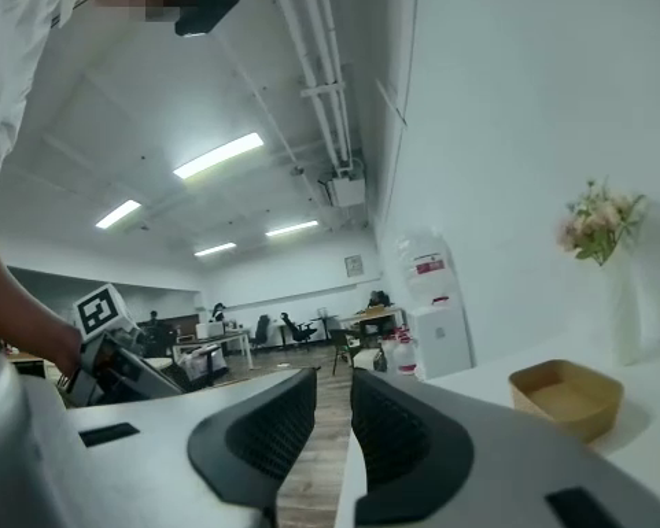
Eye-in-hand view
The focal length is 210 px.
depth margin the spot at pixel (312, 229) over the spot at pixel (308, 98) = 3.32 metres
depth to the spot at pixel (163, 172) = 2.89 metres
d(the spot at pixel (313, 144), the spot at pixel (163, 172)) = 2.66 metres
depth of the spot at pixel (313, 144) = 2.96 metres
the spot at pixel (198, 424) distance to camera = 0.06 metres
